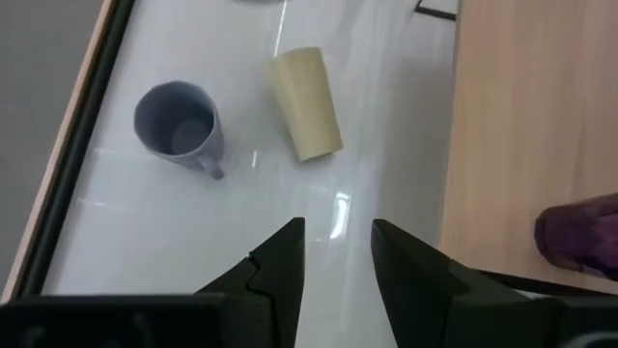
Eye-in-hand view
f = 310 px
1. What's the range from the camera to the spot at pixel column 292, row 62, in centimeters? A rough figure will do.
approximately 37 centimeters
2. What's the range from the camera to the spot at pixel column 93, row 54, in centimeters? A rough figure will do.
approximately 43 centimeters
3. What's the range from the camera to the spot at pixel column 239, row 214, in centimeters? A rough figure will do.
approximately 42 centimeters
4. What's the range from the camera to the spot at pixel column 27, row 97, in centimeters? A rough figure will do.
approximately 118 centimeters
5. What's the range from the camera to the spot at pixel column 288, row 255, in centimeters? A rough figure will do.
approximately 8 centimeters
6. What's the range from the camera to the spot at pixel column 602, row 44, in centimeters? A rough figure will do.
approximately 35 centimeters
